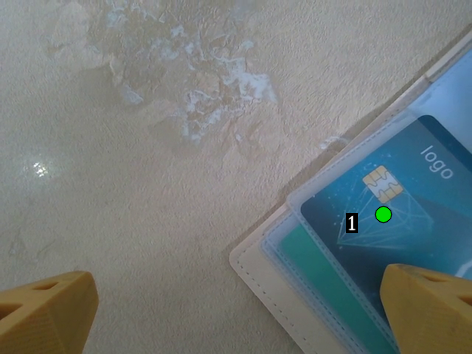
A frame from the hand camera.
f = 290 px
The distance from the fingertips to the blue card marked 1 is 2.2 inches.
